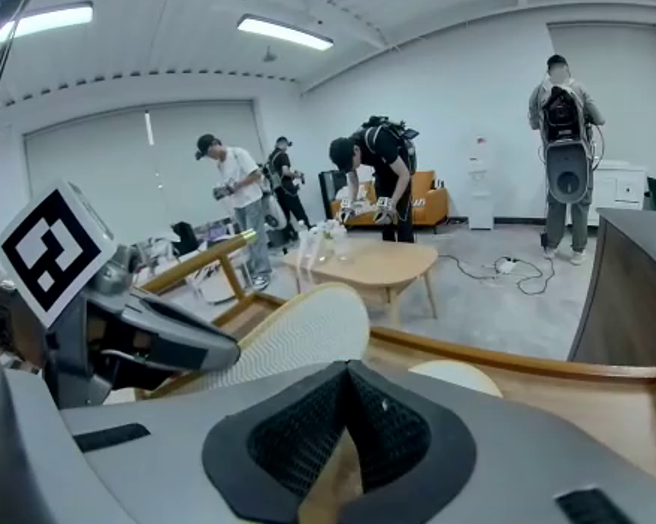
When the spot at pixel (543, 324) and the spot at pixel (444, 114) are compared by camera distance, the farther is the spot at pixel (444, 114).
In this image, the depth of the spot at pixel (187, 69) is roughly 2.23 m.
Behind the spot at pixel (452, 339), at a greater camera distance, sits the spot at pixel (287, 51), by 1.38 m.
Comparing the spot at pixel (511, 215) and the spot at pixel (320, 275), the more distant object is the spot at pixel (511, 215).
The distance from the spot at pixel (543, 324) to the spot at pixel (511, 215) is 1.99 m.
